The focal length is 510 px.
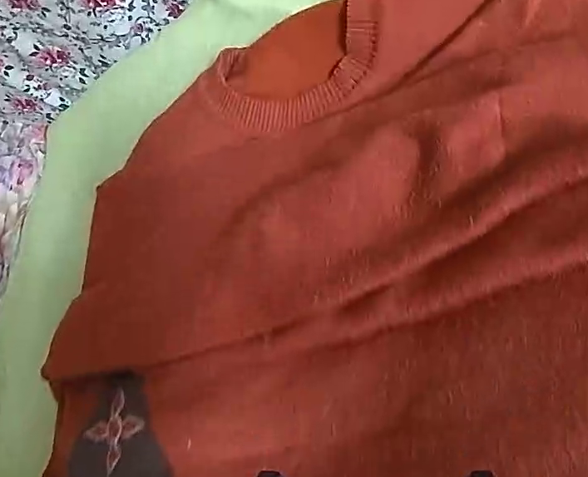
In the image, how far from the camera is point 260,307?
25.8 cm

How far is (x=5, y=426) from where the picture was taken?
17.99 inches

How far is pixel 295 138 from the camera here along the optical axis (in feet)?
1.090

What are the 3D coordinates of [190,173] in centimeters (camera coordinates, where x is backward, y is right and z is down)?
(-38.7, -8.0, -5.2)

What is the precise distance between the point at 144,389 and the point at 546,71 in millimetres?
287

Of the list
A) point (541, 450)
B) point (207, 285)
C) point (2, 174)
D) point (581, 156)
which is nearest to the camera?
point (541, 450)

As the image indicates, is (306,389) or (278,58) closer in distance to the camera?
(306,389)

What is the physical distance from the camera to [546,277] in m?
0.164

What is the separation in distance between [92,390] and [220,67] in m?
0.258

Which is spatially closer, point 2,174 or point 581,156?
point 581,156

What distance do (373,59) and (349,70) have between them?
0.057ft

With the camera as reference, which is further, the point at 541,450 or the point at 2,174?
the point at 2,174

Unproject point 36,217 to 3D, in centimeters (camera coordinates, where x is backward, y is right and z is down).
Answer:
(-63.2, -34.7, -4.5)

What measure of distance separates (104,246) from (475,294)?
0.339 m

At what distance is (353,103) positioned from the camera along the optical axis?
0.312 metres

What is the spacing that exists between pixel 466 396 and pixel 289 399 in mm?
94

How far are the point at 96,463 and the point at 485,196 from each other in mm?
294

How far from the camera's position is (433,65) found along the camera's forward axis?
273mm

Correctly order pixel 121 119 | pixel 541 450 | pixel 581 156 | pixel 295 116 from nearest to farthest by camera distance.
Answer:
pixel 541 450 < pixel 581 156 < pixel 295 116 < pixel 121 119

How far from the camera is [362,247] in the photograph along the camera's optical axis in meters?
0.231

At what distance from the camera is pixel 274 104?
35.3cm

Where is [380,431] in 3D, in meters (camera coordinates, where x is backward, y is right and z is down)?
(-0.187, 0.033, 0.075)

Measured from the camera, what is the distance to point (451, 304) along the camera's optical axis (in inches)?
7.38
